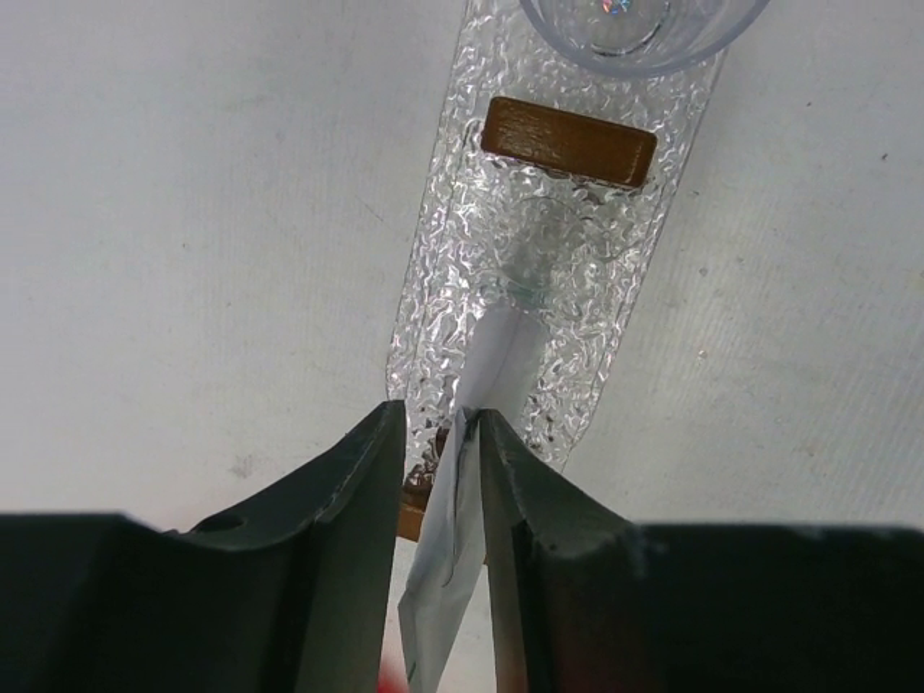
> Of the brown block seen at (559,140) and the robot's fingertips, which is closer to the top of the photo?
the brown block seen at (559,140)
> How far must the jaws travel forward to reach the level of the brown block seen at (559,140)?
99 millimeters
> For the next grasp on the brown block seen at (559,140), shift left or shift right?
right
